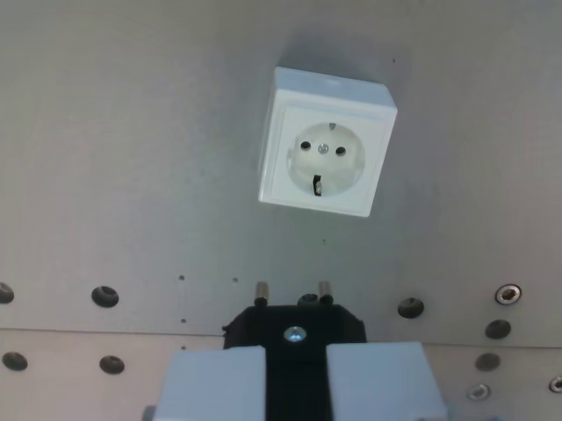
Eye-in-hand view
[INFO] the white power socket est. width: 6.1 centimetres
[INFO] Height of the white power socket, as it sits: 5.1 centimetres
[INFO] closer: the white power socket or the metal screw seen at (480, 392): the white power socket
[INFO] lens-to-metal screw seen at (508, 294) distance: 36.1 centimetres
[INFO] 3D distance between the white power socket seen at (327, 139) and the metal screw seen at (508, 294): 18.2 centimetres
